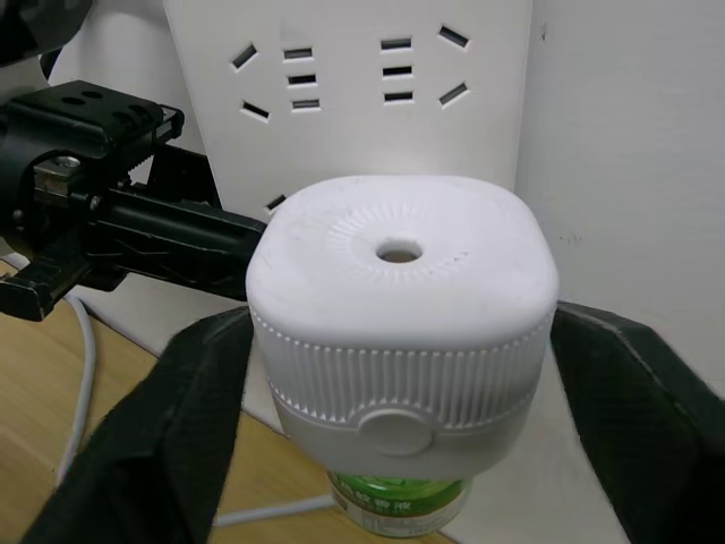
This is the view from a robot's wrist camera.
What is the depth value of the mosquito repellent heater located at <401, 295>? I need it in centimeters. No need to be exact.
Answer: 8 centimeters
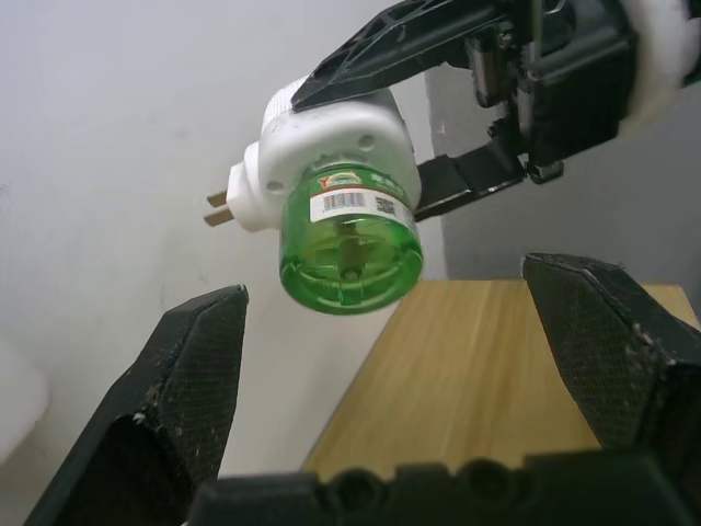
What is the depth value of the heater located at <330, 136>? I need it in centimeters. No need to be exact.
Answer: 13 centimeters
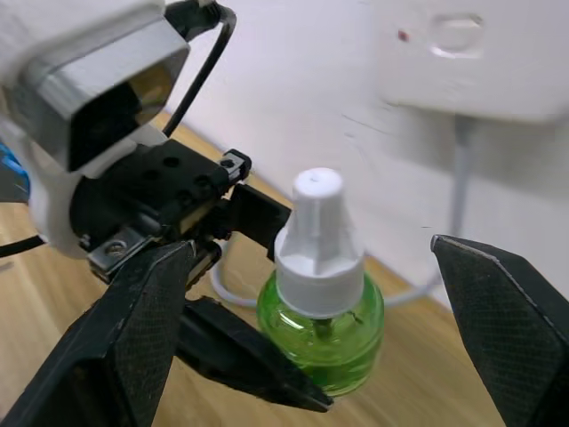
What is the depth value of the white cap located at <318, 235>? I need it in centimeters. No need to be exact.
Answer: 9 centimeters
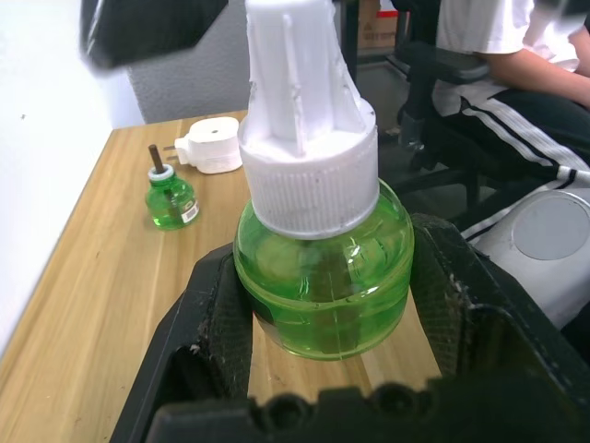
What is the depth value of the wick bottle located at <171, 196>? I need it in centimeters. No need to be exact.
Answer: 32 centimeters
